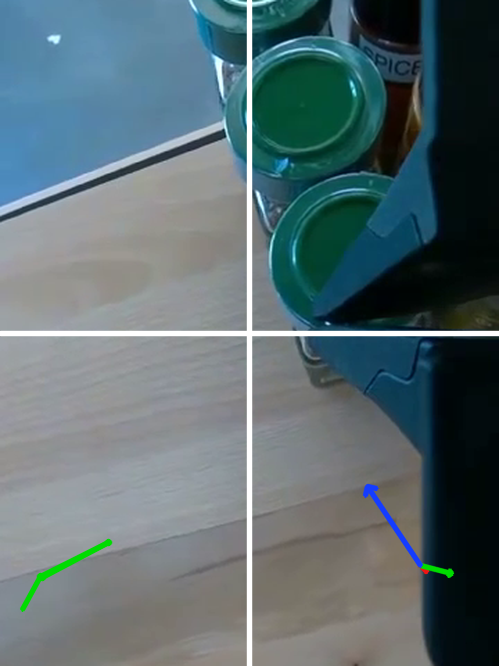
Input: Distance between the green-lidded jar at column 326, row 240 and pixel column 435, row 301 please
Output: Best guess: 3.6 cm.
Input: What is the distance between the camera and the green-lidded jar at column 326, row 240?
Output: 11.5 cm or so.
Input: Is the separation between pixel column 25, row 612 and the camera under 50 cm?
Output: yep
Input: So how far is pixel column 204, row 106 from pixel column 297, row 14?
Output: They're about 125.9 cm apart.
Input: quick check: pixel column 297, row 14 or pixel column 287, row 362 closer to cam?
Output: Pixel column 297, row 14, it seems.
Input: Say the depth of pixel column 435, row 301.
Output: It's roughly 8.8 cm from the lens.
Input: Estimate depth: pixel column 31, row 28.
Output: Its depth is about 143.9 cm.
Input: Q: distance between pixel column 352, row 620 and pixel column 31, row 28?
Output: Best guess: 178.4 cm.
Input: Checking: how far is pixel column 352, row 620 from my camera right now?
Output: Around 22.6 cm.
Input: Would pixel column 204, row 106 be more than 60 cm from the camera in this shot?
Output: yep
